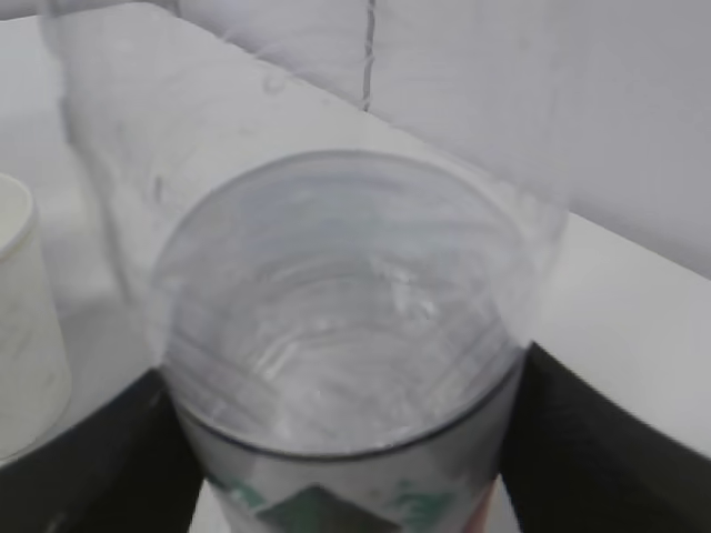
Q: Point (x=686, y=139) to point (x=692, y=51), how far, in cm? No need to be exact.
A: 5 cm
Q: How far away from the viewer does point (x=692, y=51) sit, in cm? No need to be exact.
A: 28 cm
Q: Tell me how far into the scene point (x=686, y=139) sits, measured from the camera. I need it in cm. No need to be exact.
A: 31 cm
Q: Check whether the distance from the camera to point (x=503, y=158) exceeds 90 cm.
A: no
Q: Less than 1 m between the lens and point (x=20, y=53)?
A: yes
